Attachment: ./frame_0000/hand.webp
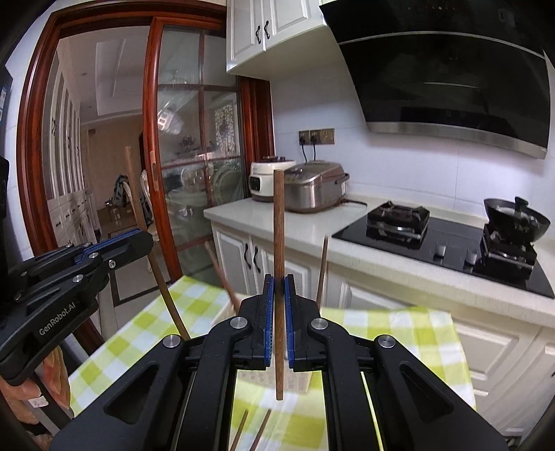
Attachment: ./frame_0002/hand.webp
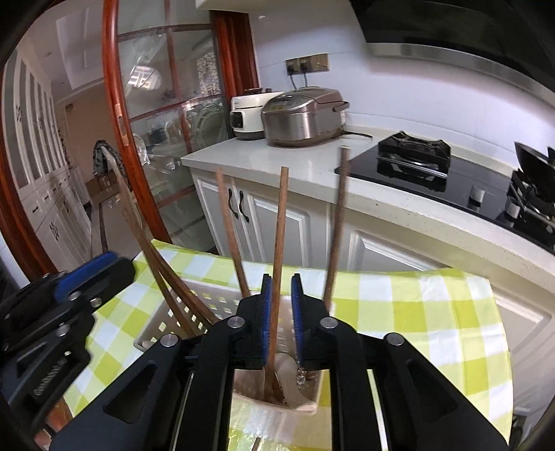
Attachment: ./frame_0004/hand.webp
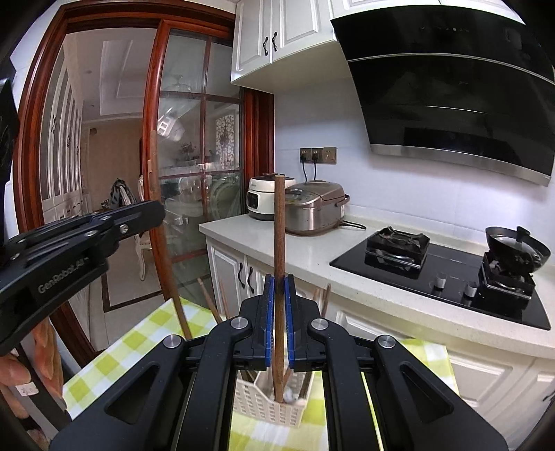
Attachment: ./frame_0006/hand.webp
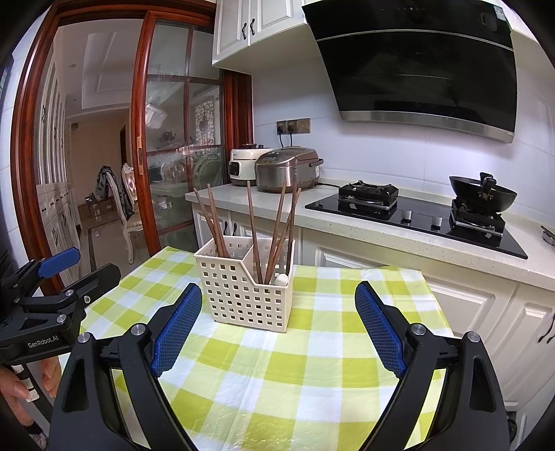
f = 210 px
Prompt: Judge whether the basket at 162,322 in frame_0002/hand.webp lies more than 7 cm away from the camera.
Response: Yes.

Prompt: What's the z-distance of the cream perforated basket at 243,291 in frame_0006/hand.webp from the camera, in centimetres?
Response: 32.1 cm.

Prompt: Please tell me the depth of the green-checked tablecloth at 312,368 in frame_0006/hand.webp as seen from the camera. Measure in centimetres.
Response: 27.2 cm.

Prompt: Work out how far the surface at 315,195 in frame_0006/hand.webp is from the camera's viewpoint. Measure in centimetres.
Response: 92.9 cm.

